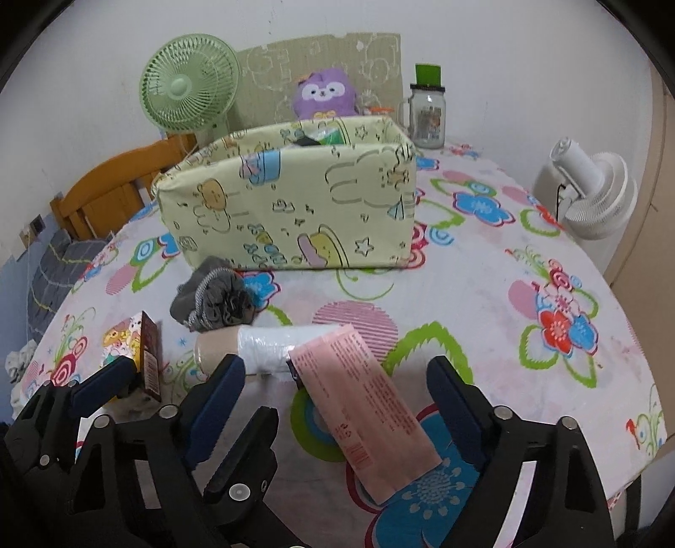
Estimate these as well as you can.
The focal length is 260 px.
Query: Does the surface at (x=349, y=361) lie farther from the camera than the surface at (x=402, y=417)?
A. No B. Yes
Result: B
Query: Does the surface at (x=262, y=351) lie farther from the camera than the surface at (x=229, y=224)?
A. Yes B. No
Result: B
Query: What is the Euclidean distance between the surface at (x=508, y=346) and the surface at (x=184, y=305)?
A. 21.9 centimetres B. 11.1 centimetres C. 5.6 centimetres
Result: A
